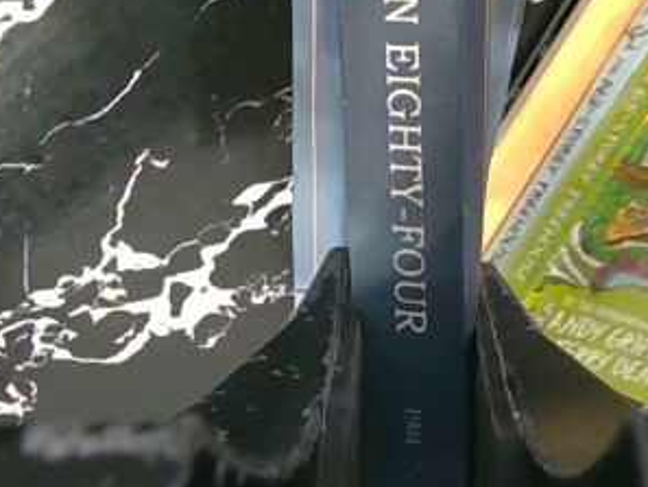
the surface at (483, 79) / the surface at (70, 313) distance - 29 centimeters
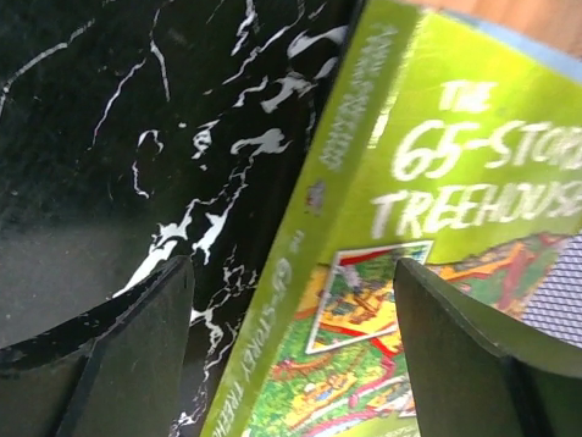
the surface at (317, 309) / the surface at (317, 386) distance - 4 centimeters
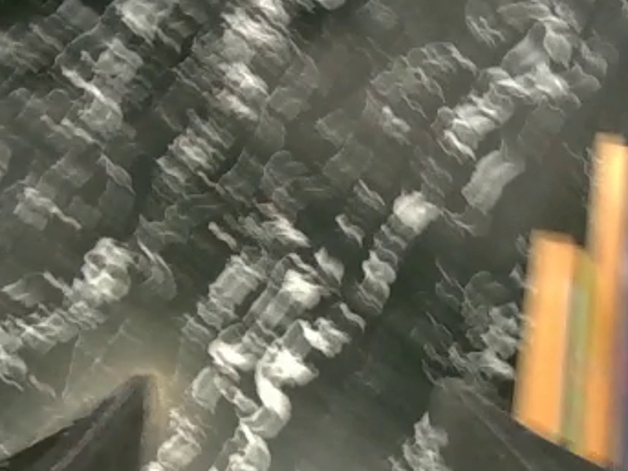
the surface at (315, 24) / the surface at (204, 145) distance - 15 centimeters
